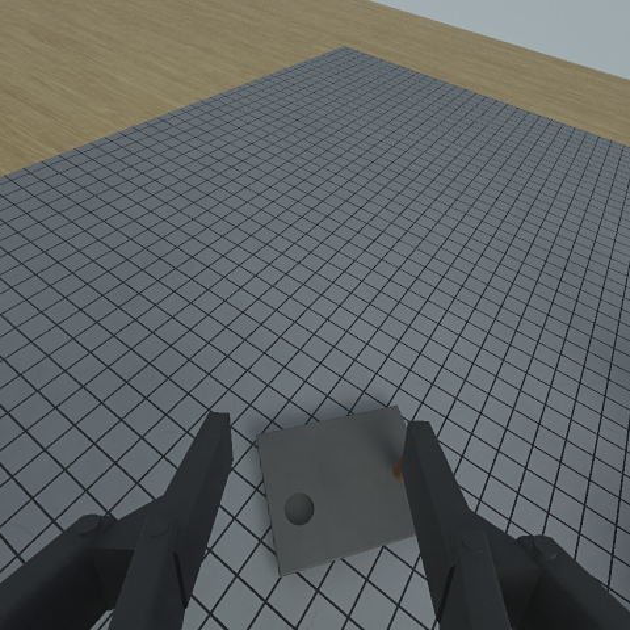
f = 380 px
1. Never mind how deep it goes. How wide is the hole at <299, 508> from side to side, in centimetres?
1.6 cm
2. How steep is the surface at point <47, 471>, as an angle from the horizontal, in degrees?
0°
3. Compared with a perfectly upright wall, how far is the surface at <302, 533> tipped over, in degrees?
90°
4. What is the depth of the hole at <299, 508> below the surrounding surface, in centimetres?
0.5 cm
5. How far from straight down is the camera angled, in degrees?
39°
